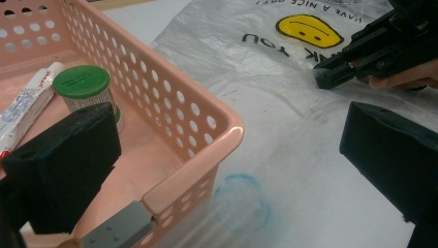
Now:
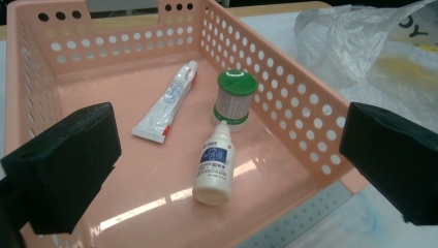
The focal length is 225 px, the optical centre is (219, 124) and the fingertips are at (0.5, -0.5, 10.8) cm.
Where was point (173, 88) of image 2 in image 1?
[19, 100]
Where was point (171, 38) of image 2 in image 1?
[26, 38]
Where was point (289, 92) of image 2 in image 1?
[149, 83]
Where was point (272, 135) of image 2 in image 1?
[154, 135]
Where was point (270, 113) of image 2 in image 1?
[145, 110]
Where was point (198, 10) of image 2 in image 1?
[53, 0]
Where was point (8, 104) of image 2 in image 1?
out of view
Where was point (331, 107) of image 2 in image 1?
[183, 94]
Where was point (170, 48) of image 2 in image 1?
[30, 49]
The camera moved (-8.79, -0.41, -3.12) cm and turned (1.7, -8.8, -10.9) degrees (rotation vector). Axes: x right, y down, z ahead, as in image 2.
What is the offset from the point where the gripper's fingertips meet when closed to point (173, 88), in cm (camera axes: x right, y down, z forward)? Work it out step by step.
Match in image 1: (19, 100)
Lens distortion: small
Corrected for the turn = (19, 100) rotated by (-1.7, 8.8, 10.9) degrees = (81, 79)
Shift in x = 81 - 173 = -92 px
Pixels from centre = 81 - 219 = -138 px
Depth = (focal length * move right - pixels from centre * move ahead) / shift = (225 * (-8.79) - (-138) * (-3.12)) / (-92) = (-1977.75 - 430.56) / (-92) = -2408.31 / (-92) = 26.2 cm
Right of the camera = (x - centre x) * depth / focal length = (173 - 219) * 26.2 / 225 = -5.4 cm
Down from the camera = (y - centre y) * depth / focal length = (88 - 124) * 26.2 / 225 = -4.2 cm
From the fingertips = (right, down, depth) - fingertips = (-5.4, -4.2, 26.2) - (0.5, -0.5, 10.8) = (-5.9, -3.7, 15.4) cm
Between the fingers? no
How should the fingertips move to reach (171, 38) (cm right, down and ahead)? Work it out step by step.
Match in image 1: (26, 38)
Lens distortion: small
Corrected for the turn = (26, 38) rotated by (-1.7, 8.8, 10.9) degrees = (97, 26)
Shift in x = 97 - 171 = -74 px
Pixels from centre = 97 - 219 = -122 px
Depth = (focal length * move right - pixels from centre * move ahead) / shift = (225 * (-8.79) - (-122) * (-3.12)) / (-74) = (-1977.75 - 380.64) / (-74) = -2358.39 / (-74) = 31.9 cm
Right of the camera = (x - centre x) * depth / focal length = (171 - 219) * 31.9 / 225 = -6.8 cm
Down from the camera = (y - centre y) * depth / focal length = (38 - 124) * 31.9 / 225 = -12.2 cm
From the fingertips = (right, down, depth) - fingertips = (-6.8, -12.2, 31.9) - (0.5, -0.5, 10.8) = (-7.3, -11.7, 21.1) cm
Between the fingers? no
